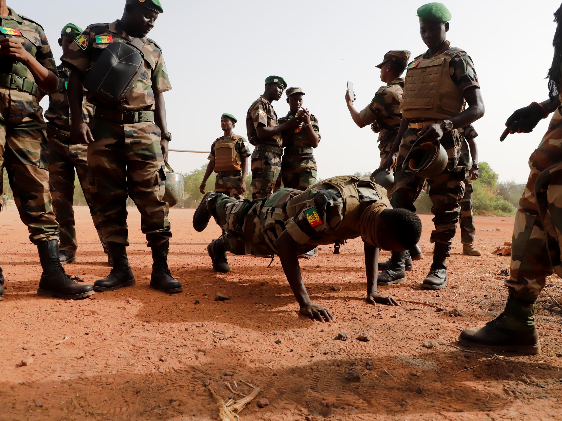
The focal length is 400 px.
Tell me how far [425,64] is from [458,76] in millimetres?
324

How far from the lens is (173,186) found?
12.5 ft

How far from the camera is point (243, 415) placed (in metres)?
1.60

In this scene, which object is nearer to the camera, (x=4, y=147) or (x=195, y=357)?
(x=195, y=357)

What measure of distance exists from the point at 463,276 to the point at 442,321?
5.56 ft

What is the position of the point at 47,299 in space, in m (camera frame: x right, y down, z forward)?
(-1.75, 0.67, 3.12)

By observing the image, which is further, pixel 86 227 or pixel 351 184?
pixel 86 227

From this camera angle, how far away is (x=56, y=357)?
2.09m

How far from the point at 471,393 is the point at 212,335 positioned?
1.42 m

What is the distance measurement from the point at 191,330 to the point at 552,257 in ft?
6.61

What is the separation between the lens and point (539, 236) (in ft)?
6.70

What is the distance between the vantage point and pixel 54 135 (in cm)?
474

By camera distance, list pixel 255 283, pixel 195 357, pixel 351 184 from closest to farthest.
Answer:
pixel 195 357, pixel 351 184, pixel 255 283

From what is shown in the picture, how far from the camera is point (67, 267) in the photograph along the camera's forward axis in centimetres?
446

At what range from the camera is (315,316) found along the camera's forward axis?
2.74 metres

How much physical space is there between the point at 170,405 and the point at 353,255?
171 inches

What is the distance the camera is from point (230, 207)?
4.02 m

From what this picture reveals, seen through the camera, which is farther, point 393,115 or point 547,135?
point 393,115

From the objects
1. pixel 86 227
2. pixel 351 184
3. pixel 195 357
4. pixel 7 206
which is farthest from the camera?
pixel 7 206

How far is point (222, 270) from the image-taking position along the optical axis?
4.39 meters

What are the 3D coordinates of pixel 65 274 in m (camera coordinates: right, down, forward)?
(-1.66, 0.49, 3.21)

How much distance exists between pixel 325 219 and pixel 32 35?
2.62 metres

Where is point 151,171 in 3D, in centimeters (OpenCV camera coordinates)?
(-109, -33, 346)
